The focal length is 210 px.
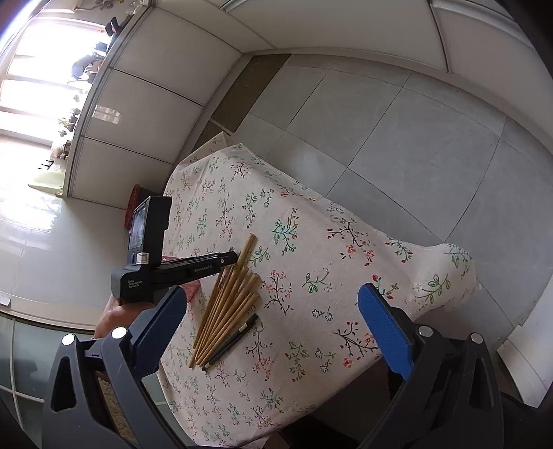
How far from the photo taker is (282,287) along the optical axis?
0.249m

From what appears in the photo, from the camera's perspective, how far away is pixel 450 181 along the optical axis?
32.1 cm

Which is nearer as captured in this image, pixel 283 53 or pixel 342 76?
pixel 342 76

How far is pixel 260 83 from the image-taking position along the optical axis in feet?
2.835

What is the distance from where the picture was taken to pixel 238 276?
306 millimetres

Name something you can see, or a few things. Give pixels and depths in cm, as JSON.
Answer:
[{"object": "cloth", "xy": [311, 258], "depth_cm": 22.9}, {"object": "fanned chopsticks", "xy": [228, 304], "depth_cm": 30.7}]

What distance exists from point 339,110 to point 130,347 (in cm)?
67.1

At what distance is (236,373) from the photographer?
0.275 m

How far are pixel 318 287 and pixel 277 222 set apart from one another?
0.099m

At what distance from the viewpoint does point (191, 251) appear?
0.425 metres

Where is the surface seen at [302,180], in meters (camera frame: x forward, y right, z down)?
(0.596, 0.086, -0.136)

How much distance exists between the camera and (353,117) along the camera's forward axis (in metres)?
0.506

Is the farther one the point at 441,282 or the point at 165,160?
the point at 165,160

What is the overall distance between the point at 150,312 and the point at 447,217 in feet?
1.563

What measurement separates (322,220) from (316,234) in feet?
0.065

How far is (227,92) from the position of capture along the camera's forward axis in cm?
107.7

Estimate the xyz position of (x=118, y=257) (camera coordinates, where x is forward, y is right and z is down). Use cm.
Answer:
(86.3, -78.3, 14.9)

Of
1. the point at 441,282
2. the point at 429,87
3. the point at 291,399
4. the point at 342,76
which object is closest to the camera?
the point at 441,282
